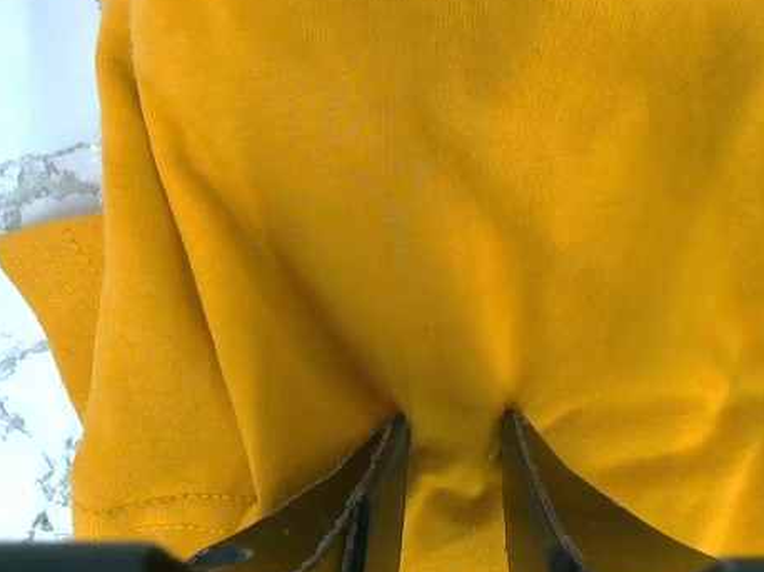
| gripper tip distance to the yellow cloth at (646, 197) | 6.6 cm. |
